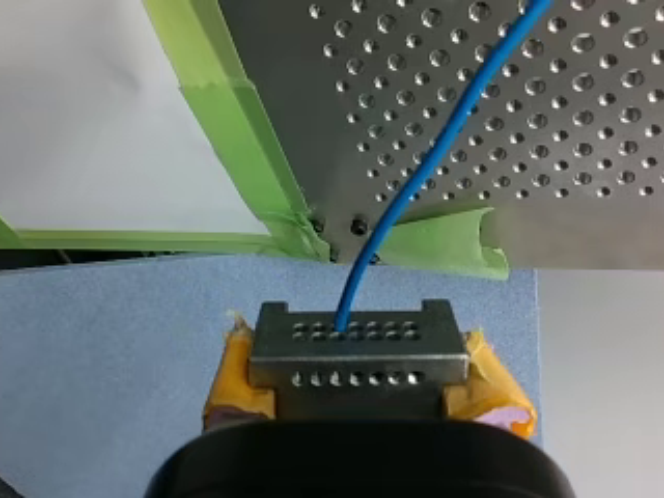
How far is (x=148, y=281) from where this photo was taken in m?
0.51

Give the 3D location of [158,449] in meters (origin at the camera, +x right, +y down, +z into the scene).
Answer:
(-0.182, 0.211, 0.657)

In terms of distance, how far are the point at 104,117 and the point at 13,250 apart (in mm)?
238

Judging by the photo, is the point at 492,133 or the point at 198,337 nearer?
the point at 492,133

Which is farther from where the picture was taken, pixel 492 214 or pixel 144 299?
pixel 144 299

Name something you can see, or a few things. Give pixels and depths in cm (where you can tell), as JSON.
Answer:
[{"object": "blue cable", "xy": [432, 156]}, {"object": "perforated table", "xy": [629, 125], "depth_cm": 28.8}]

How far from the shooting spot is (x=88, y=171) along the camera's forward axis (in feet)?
1.41

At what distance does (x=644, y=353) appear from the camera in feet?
1.61

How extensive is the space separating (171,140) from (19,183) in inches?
6.48

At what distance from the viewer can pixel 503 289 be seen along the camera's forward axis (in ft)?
1.48

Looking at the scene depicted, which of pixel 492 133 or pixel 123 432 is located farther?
pixel 123 432

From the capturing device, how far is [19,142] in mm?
429

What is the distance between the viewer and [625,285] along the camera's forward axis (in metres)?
0.43

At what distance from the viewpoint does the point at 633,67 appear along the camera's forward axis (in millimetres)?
265

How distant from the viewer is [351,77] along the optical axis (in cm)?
30.6

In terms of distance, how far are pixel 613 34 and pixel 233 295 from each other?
0.34 metres

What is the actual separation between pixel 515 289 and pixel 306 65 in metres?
0.23

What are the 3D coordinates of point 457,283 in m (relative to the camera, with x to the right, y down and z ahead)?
(0.090, 0.025, 0.447)
